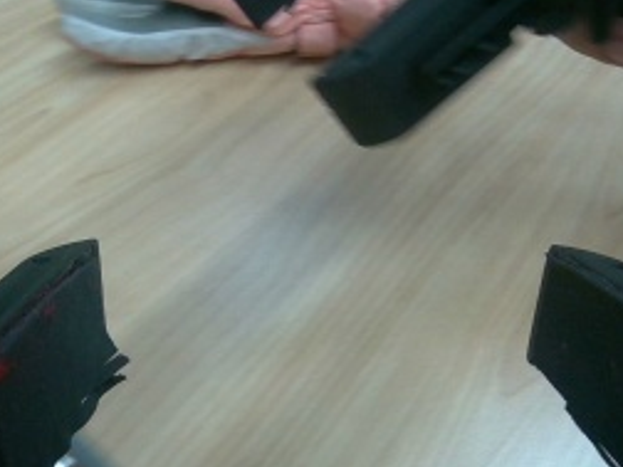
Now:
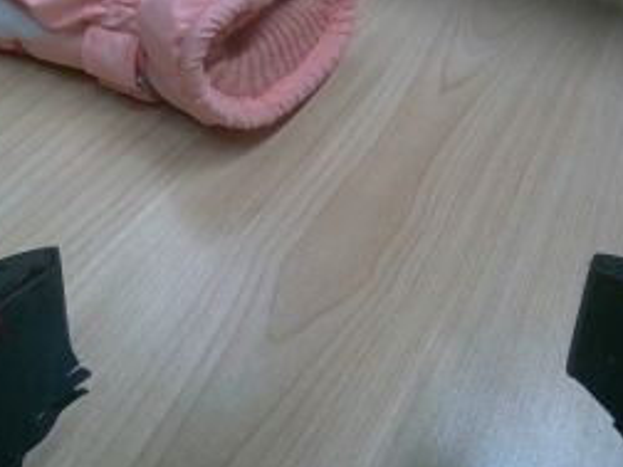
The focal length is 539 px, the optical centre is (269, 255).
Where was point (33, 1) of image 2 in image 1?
moved
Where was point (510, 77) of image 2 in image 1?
out of view
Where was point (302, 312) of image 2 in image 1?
[521, 377]
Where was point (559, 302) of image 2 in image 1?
out of view
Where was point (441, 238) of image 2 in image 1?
hidden
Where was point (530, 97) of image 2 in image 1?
out of view
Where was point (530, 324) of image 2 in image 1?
out of view
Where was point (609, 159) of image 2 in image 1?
out of view
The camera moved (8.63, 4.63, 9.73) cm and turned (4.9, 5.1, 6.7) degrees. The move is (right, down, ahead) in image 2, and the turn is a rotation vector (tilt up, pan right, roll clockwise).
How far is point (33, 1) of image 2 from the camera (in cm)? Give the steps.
Match in image 1: it moved, so can't triangulate
Estimated depth ≈ 17.2 cm
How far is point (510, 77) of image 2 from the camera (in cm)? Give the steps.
Match in image 1: out of view, so can't triangulate
Estimated depth ≈ 21.0 cm
